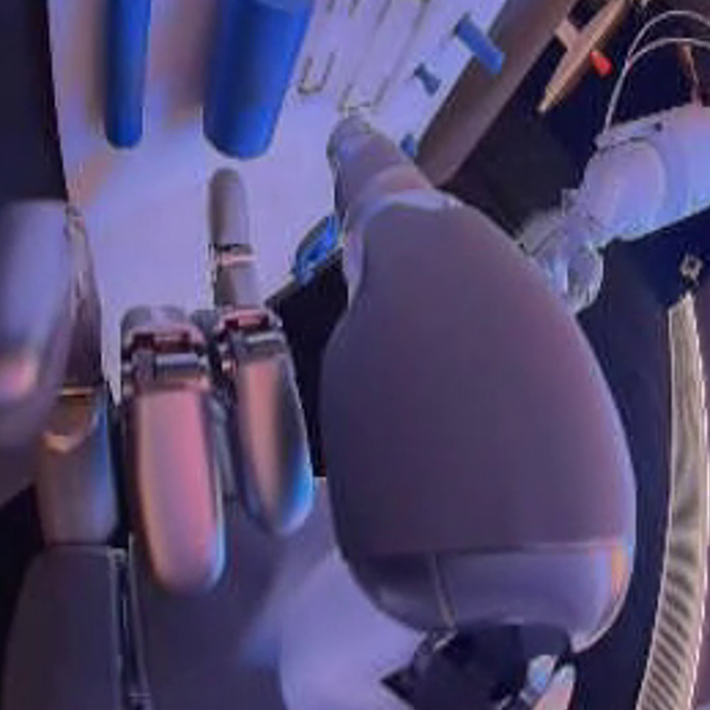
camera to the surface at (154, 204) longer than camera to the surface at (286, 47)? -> yes
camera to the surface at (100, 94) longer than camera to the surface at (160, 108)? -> no
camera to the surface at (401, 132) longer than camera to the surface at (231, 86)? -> yes
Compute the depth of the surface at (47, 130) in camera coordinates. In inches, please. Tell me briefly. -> The estimated depth of the surface at (47, 130) from the camera is 3.5 in.
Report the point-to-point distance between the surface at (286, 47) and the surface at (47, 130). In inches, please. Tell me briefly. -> A string stretched from the surface at (286, 47) to the surface at (47, 130) would measure 3.6 in.
